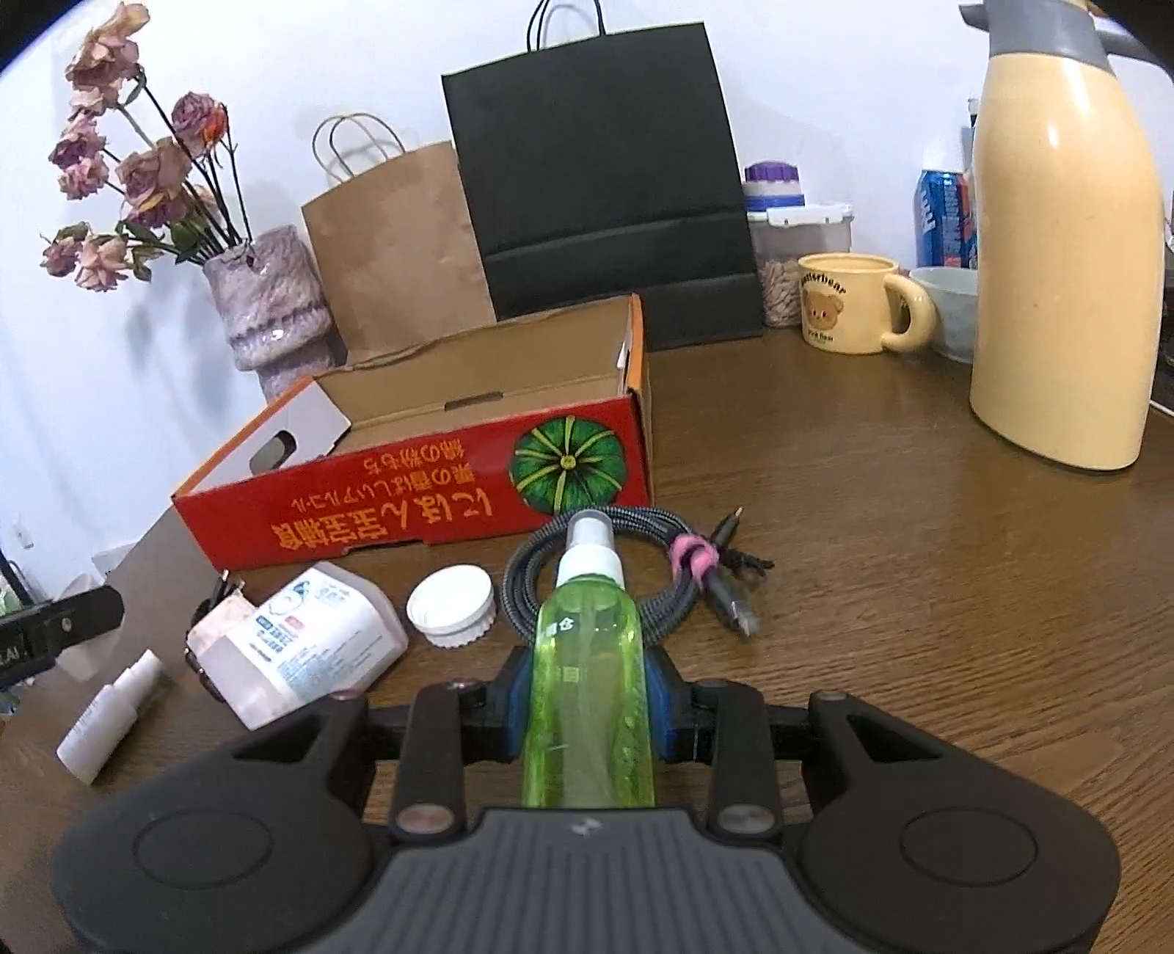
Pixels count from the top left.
Operator: To bring the yellow mug horizontally closer to the green bottle at (588, 743), is moving it leftward in the image the wrong way?
a: yes
b: no
Robot: b: no
Operator: At the same range, which of the white cap at (450, 607) or the yellow mug would return more points to a depth camera?
a: the white cap
b: the yellow mug
Robot: b: the yellow mug
Operator: Moving the brown bag at (393, 243) the least distance sideways to touch a side border, which border, right or left, would it touch?
a: right
b: left
Robot: b: left
Operator: Of left or right, which half of the picture contains the yellow mug?
a: left
b: right
Robot: b: right
Operator: If this were one lens of a stereo pair, which would show the larger disparity between left and right images: the yellow mug or the green bottle at (588, 743)?
a: the yellow mug
b: the green bottle
Robot: b: the green bottle
Operator: With depth measured from the camera, does `depth(the green bottle at (588, 743)) > depth(the yellow mug)` hold?
a: yes
b: no
Robot: b: no
